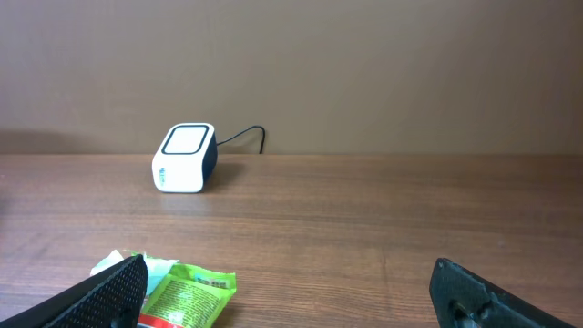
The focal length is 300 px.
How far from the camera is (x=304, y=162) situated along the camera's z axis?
0.591 meters

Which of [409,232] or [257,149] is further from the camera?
[257,149]

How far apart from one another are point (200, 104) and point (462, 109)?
517mm

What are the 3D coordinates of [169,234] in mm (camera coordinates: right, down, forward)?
(-164, 99, 406)

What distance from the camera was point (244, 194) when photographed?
19.44 inches

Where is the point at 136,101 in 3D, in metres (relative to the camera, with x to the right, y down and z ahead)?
(-0.326, -0.131, 0.629)

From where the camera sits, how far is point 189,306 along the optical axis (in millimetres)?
258

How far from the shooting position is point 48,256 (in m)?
0.378

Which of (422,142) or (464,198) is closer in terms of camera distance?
(464,198)

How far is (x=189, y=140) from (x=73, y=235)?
8.71 inches

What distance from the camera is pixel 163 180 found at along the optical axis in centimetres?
49.8

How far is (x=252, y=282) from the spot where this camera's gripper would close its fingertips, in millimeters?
253

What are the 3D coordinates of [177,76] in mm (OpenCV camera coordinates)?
(-225, -175, 594)

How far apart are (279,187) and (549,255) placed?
0.369 metres

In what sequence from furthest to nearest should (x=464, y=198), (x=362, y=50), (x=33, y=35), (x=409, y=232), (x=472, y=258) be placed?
(x=33, y=35)
(x=362, y=50)
(x=464, y=198)
(x=409, y=232)
(x=472, y=258)

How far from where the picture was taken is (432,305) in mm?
289

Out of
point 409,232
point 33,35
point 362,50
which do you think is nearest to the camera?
point 409,232

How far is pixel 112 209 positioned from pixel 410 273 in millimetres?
447

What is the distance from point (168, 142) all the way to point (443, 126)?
0.521 metres

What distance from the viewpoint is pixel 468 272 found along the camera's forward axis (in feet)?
0.261

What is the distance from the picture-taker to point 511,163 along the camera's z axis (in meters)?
0.547

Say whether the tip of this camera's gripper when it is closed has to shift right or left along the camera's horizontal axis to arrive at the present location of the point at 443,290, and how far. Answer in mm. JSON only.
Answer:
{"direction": "right", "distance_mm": 46}

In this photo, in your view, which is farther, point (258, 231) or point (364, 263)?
point (258, 231)

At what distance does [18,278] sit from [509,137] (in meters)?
0.806

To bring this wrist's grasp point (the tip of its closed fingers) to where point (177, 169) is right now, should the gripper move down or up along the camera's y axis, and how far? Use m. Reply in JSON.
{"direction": "up", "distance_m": 0.025}

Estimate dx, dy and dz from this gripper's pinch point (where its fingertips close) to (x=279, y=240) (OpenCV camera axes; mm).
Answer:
(-12, 66, 293)

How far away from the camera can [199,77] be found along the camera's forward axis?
59.1 centimetres
